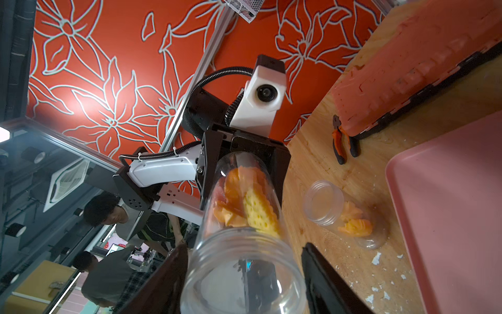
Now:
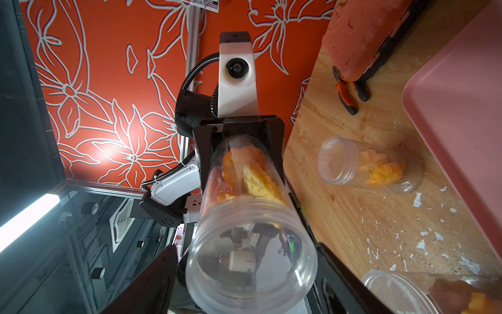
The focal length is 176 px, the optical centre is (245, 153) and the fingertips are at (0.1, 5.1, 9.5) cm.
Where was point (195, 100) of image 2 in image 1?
[209, 101]
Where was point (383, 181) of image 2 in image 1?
[354, 233]
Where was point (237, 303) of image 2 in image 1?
out of view
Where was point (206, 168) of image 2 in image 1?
[211, 176]
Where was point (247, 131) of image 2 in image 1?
[254, 150]
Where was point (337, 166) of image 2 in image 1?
[322, 208]
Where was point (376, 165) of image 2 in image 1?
[352, 218]
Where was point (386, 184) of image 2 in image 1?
[354, 236]
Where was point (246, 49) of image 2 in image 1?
[280, 80]
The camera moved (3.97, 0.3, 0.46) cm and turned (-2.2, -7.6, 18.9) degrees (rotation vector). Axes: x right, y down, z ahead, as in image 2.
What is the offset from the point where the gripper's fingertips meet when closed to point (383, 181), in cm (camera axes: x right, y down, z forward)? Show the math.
Same point in image 1: (354, 233)
Lens distortion: small
Without the rotation = (354, 233) rotated by (2.2, 7.6, -18.9) degrees = (409, 186)
Shift in x = 409 - 383 = 26 px
Pixels from centre = 409 - 245 = 164 px
Depth = (focal length * move right - pixels from centre * move ahead) / shift = (176 * 3.97 - 164 * 0.46) / 26 = (698.72 - 75.44) / 26 = 623.28 / 26 = 24.0 cm
Right of the camera ~ 18.9 cm
Down from the camera ~ 3.6 cm
From the fingertips = (right, down, depth) - fingertips = (18.9, 3.6, 24.0) - (0.1, 5.1, 9.5) = (18.8, -1.5, 14.5) cm
Between the fingers? no
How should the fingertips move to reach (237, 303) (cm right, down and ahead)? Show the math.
Same point in image 1: out of view, so can't triangulate
Depth by eye ~ 8.4 cm
Right of the camera ~ -0.4 cm
Down from the camera ~ 6.7 cm
From the fingertips = (right, down, depth) - fingertips = (-0.4, 6.7, 8.4) - (0.1, 5.1, 9.5) = (-0.5, 1.6, -1.1) cm
Between the fingers? yes
